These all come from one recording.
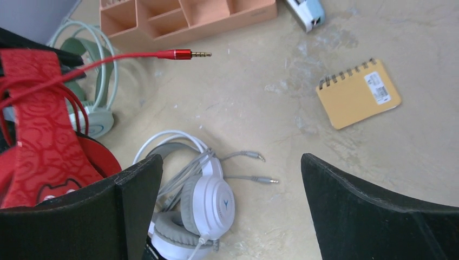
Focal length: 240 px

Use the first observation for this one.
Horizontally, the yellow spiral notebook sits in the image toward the right.
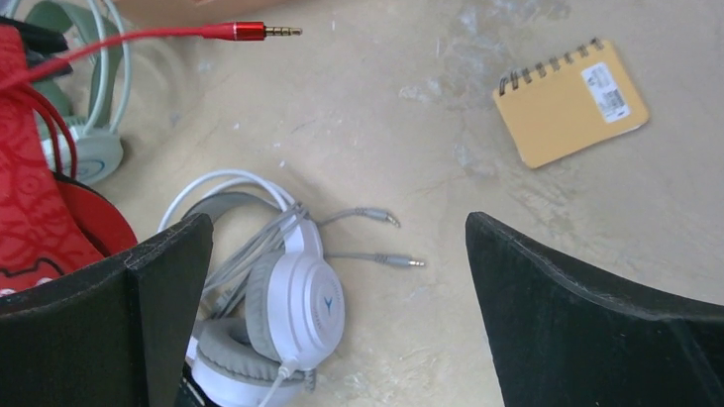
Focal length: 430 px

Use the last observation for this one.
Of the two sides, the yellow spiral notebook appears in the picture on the right.
